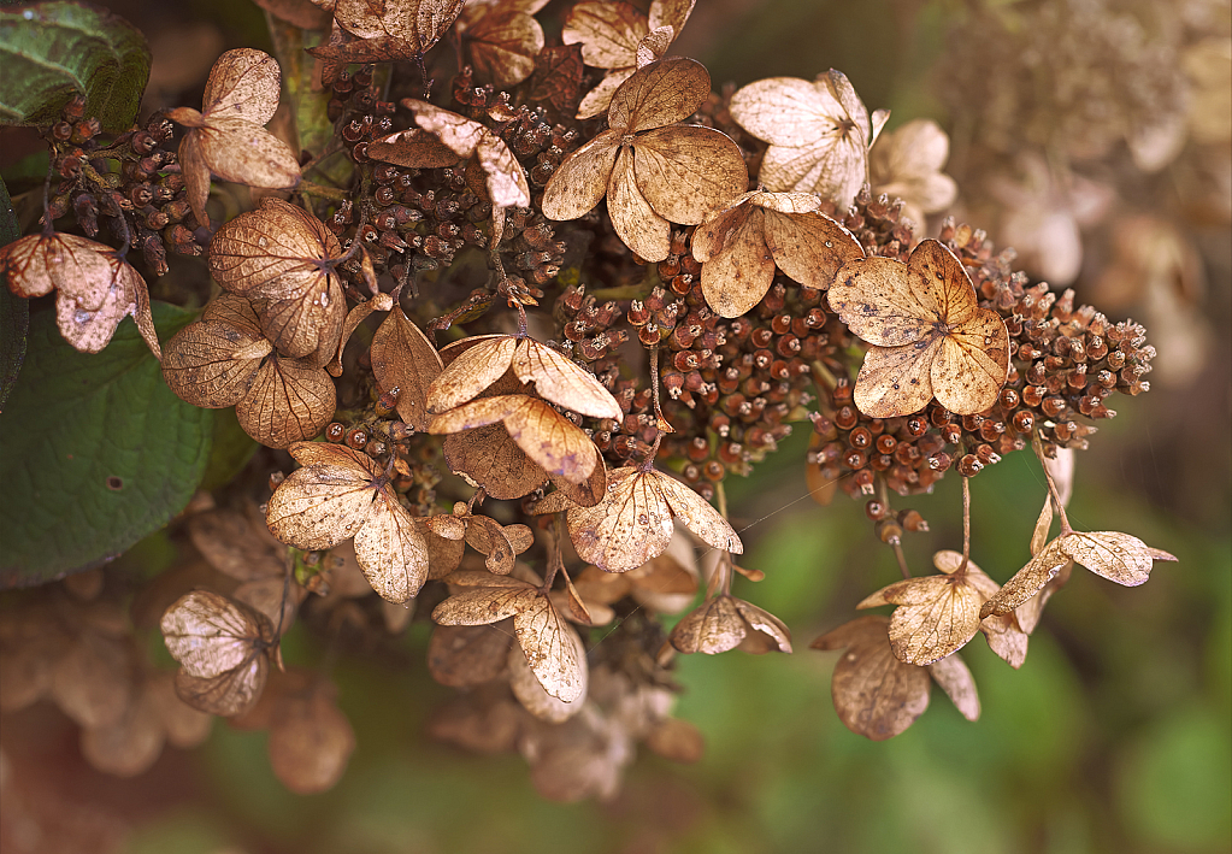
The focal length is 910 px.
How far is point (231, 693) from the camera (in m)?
0.154
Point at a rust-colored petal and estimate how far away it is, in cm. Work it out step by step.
Pixel: (406, 366)
Edge pixels: (392, 310), (420, 429)
Span in the image = sqrt((420 - 392)^2 + (429 - 310)^2) = 122 px
True span: about 1.8 cm
Depth = focal length * true span / span in the image = 910 * 1.8 / 122 = 13.4 cm
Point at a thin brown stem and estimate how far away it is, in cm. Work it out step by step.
Pixel: (965, 526)
Edge pixels: (964, 572), (967, 477)
Span in the image = sqrt((967 - 964)^2 + (572 - 477)^2) = 95 px
True span: about 1.5 cm
Depth = focal length * true span / span in the image = 910 * 1.5 / 95 = 14.4 cm
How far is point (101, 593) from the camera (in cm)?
19.9
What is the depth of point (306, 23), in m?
0.155
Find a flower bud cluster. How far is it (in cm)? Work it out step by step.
Pixel: (122, 192)
Edge pixels: (56, 122), (199, 254)
Span in the image = sqrt((199 - 56)^2 + (254 - 122)^2) = 195 px
True span: about 2.9 cm
Depth = focal length * true span / span in the image = 910 * 2.9 / 195 = 13.5 cm
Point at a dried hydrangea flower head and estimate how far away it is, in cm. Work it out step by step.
Pixel: (650, 160)
Edge pixels: (565, 219), (707, 74)
Span in the image = sqrt((707 - 565)^2 + (219 - 74)^2) = 203 px
True span: about 3.0 cm
Depth = focal length * true span / span in the image = 910 * 3.0 / 203 = 13.4 cm
